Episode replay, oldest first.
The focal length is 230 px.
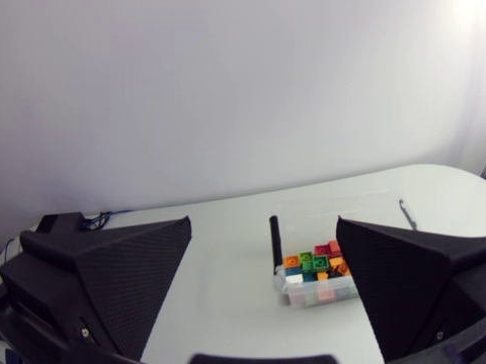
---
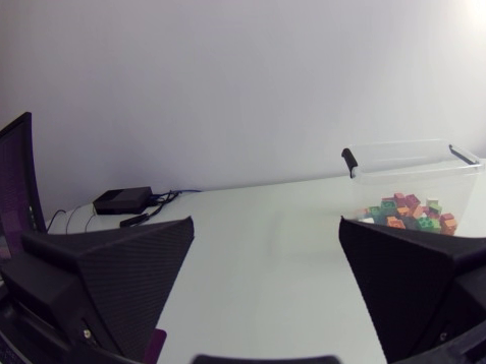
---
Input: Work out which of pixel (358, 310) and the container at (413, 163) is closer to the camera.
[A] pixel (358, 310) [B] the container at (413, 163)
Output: A
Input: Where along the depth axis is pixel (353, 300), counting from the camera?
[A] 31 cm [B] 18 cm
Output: A
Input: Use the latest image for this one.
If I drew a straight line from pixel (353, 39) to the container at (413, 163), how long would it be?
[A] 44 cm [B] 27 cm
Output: A
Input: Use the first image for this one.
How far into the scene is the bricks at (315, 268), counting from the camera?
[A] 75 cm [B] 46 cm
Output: B
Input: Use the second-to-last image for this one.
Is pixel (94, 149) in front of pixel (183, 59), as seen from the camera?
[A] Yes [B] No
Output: B
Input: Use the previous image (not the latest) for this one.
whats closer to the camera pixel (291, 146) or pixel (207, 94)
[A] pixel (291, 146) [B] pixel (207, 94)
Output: B
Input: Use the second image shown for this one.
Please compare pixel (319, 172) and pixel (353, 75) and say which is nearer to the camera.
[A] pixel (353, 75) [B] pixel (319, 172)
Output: A
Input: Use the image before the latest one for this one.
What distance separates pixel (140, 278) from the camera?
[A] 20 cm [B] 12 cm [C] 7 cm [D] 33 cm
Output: C
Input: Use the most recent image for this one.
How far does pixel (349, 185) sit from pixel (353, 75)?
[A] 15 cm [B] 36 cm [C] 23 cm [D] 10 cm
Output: B
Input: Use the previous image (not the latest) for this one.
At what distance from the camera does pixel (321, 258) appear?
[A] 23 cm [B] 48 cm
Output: B
